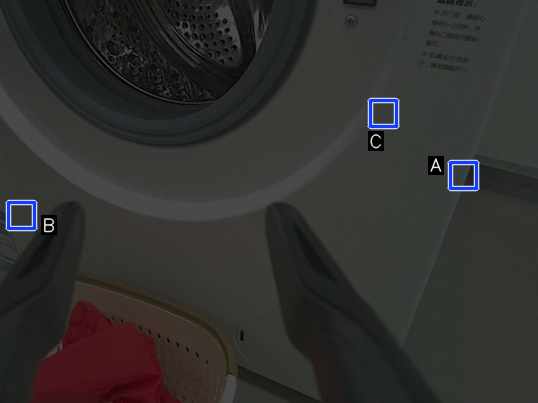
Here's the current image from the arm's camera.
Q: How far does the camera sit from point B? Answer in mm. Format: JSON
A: {"estimate_mm": 570}
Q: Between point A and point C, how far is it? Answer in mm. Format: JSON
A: {"estimate_mm": 67}
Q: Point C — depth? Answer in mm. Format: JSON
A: {"estimate_mm": 347}
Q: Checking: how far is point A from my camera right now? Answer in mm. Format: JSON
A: {"estimate_mm": 357}
